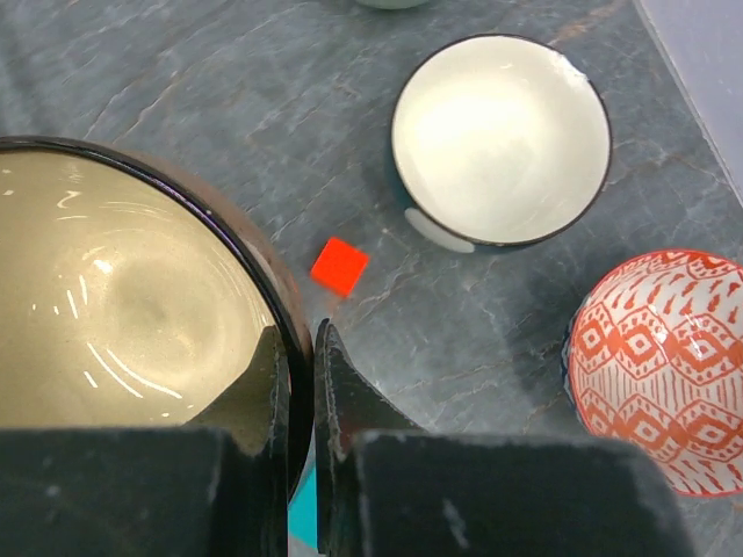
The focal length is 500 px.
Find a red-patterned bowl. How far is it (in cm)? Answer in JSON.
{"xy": [686, 341], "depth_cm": 27.8}
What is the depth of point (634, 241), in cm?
30.5
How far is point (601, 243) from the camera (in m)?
0.30
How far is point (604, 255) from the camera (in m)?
0.30
